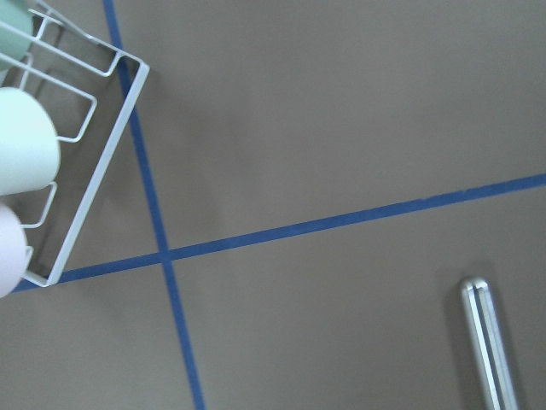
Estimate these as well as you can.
### From this vantage point, how far off is the point at <410, 73>?
A) 0.219 m
B) 0.336 m
B)

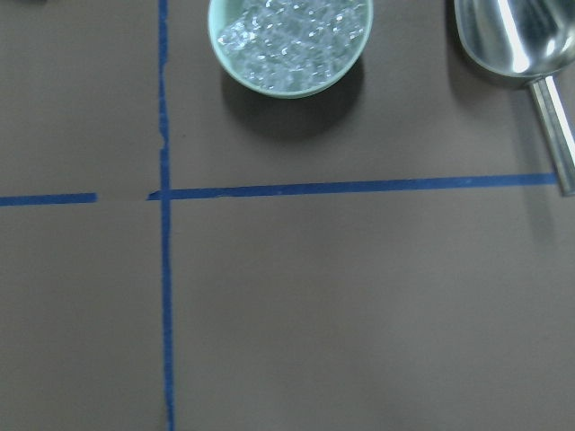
### From this vantage point, how far off is the point at <280, 208>?
A) 0.391 m
B) 0.181 m
A)

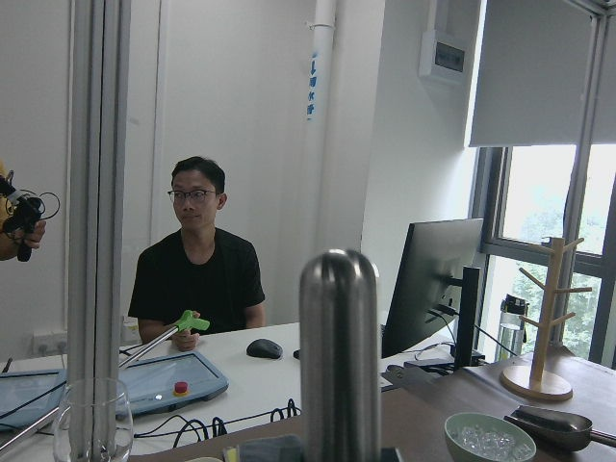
### From this vantage point, how far off is the point at <75, 400>?
A) 1.979 m
B) 0.456 m
C) 0.950 m
B)

